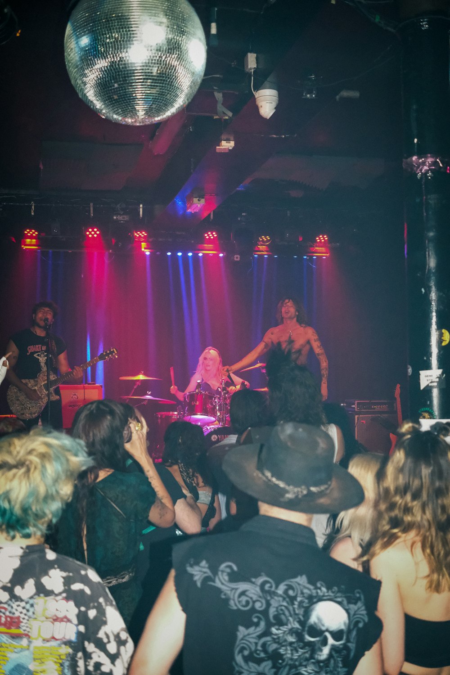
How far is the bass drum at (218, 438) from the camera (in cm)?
602.0
